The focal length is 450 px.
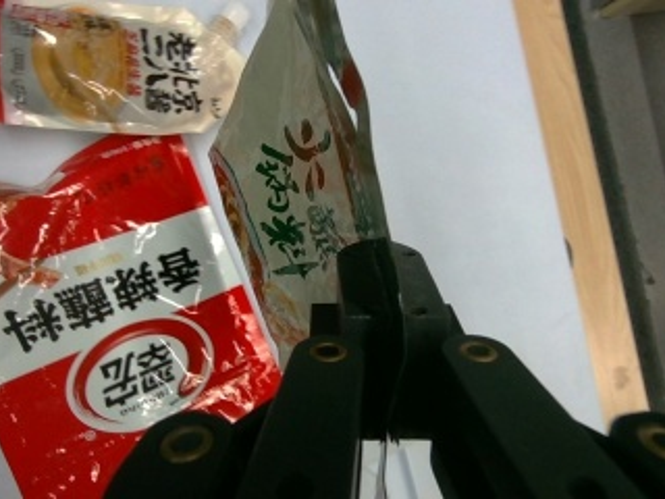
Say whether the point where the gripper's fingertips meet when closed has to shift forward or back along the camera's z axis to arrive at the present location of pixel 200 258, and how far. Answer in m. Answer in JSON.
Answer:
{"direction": "forward", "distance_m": 0.185}

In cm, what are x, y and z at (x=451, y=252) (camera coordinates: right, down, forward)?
(10.0, 0.3, 37.6)

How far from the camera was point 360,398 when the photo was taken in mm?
60

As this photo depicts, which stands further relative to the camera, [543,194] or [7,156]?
[543,194]

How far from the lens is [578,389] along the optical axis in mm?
421

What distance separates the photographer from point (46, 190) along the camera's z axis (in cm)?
25.4

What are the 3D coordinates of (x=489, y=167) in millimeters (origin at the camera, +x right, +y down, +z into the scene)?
(138, -72, 395)

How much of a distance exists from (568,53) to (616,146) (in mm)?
1044

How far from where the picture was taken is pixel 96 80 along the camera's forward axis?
0.868 feet

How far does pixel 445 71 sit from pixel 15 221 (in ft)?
1.087

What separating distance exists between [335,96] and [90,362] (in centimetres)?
24.8

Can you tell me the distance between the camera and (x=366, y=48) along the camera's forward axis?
0.356 metres

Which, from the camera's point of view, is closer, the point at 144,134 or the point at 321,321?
the point at 321,321

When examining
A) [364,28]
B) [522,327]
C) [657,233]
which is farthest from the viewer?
[657,233]

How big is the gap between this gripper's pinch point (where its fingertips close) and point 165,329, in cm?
21.6

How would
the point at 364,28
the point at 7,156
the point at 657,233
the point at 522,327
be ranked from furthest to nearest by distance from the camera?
1. the point at 657,233
2. the point at 522,327
3. the point at 364,28
4. the point at 7,156

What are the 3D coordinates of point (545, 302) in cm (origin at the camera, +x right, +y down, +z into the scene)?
(19.5, 4.9, 41.1)

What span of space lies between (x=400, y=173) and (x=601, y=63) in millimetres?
1300

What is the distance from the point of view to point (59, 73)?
0.256 metres

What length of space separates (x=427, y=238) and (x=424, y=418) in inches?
11.75

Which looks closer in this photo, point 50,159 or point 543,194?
point 50,159

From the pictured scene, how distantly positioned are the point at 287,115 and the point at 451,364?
81mm

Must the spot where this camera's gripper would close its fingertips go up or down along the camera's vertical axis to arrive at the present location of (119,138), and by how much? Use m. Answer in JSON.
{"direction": "up", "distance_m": 0.075}

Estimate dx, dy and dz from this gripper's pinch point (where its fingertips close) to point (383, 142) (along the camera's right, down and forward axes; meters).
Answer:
(0.031, -0.091, 0.246)

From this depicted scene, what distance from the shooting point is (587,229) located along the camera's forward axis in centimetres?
46.0

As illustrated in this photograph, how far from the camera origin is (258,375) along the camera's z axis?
1.005ft

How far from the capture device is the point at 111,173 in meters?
0.267
